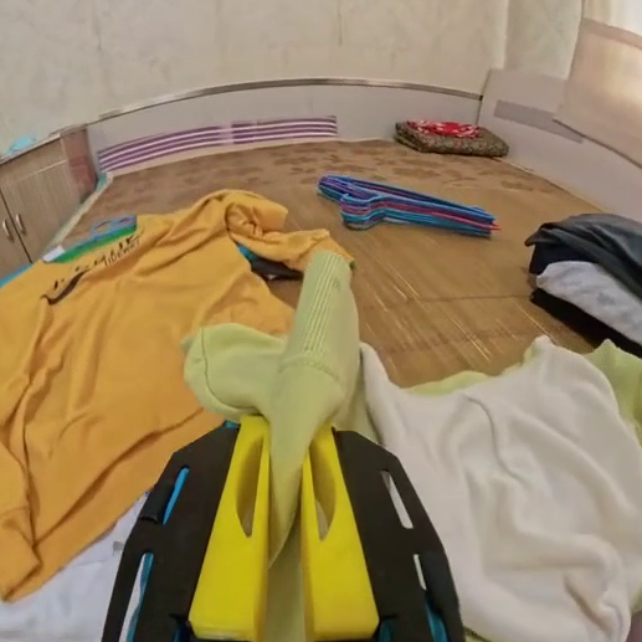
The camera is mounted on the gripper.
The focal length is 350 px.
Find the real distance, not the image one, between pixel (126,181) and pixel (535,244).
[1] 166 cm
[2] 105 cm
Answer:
[1]
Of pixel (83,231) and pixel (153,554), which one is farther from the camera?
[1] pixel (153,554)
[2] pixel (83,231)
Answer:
[2]
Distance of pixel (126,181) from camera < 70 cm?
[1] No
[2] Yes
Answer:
[1]
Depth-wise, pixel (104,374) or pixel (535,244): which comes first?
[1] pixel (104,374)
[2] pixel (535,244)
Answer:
[1]
